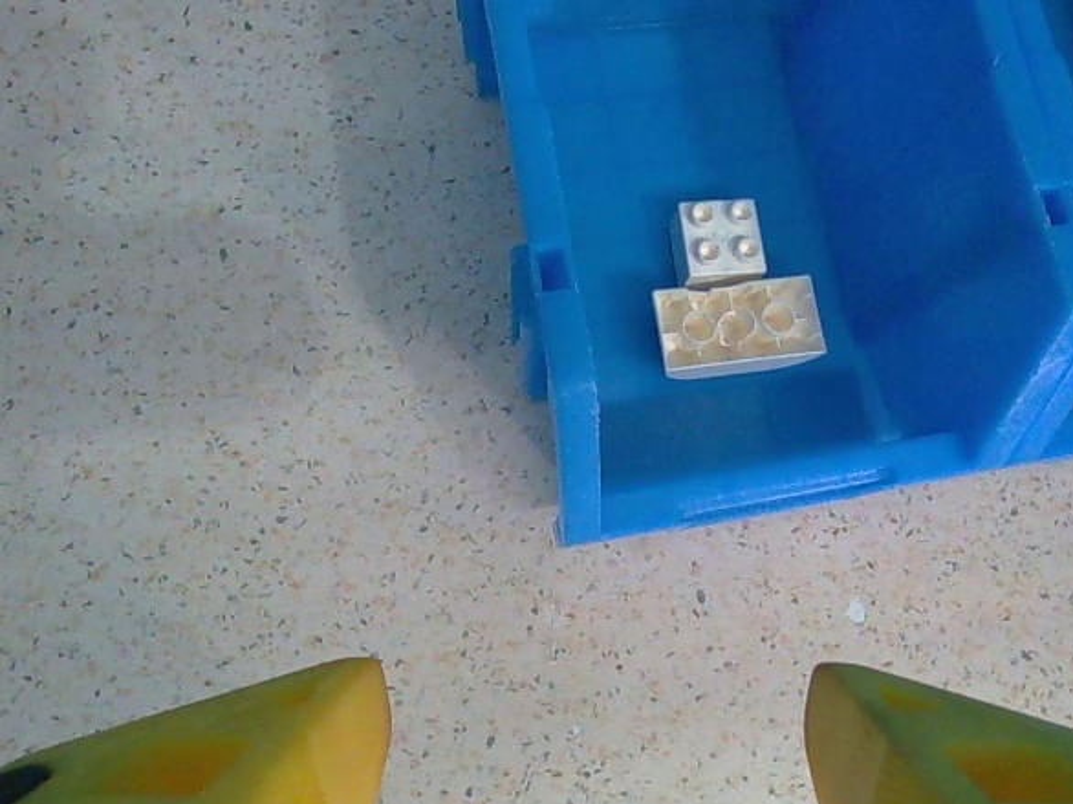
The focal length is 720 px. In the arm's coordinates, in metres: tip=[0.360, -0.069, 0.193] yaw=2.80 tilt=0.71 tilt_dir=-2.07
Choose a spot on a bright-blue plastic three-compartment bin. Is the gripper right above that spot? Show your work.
Bright-blue plastic three-compartment bin: at (954, 160)
Spot straight below the gripper: (534, 636)
Error right in the picture: about 0.125 m
Error up in the picture: about 0.149 m
Picture right, in the arm's axes = (cos(yaw), sin(yaw)) = (cos(2.80), sin(2.80)) = (-0.942, 0.335)
Picture up, in the arm's axes = (-sin(yaw), cos(yaw)) = (-0.335, -0.942)
Move = error right * picture right + error up * picture up = 0.125 * (-0.942, 0.335) + 0.149 * (-0.335, -0.942) = (-0.168, -0.098) m
New position = tip + move = (0.360, -0.069) + (-0.168, -0.098) = (0.192, -0.167) m
Length of the move = sqrt((-0.168)^2 + (-0.098)^2) = 0.194 m
Lined up (within 0.02 m)? 0.194 >= 0.02, so no
